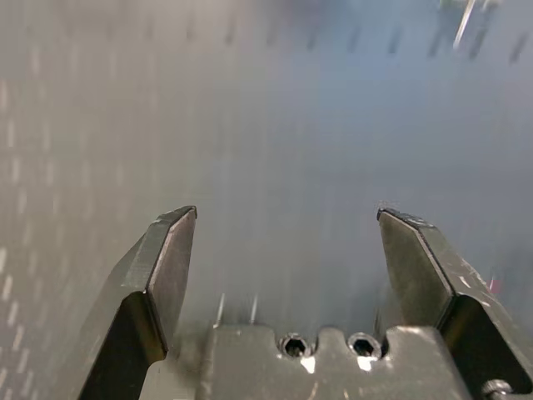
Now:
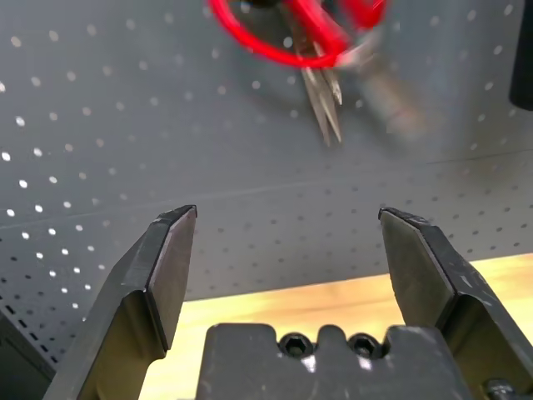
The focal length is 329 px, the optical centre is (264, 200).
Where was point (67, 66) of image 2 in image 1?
[45, 364]
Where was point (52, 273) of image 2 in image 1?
out of view
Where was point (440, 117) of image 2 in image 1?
out of view
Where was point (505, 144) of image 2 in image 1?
out of view
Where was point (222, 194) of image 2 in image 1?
out of view
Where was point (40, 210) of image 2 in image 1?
out of view
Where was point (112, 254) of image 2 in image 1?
out of view
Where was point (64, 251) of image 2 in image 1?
out of view
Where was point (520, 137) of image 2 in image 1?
out of view
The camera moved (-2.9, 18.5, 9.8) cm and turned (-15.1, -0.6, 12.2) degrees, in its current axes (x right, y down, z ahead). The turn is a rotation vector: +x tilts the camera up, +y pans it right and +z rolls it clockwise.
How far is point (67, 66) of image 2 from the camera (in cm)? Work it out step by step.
In image 1: (45, 364)
Lens distortion: small
Corrected for the turn = (45, 364) rotated by (15.1, 0.6, -12.2) degrees = (98, 302)
Shift in y = 302 − 66 = 236 px
Pixels from centre = 302 − 200 = 102 px
Depth = (focal length × move down − pixels from centre × move ahead) ÷ shift = (329 × 18.5 − 102 × 9.8) ÷ 236 = (6086.5 − 999.6) ÷ 236 = 5086.9 ÷ 236 = 21.6 cm
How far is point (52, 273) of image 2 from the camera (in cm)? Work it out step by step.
In image 1: out of view, so can't triangulate
Estimated depth ≈ 30.9 cm
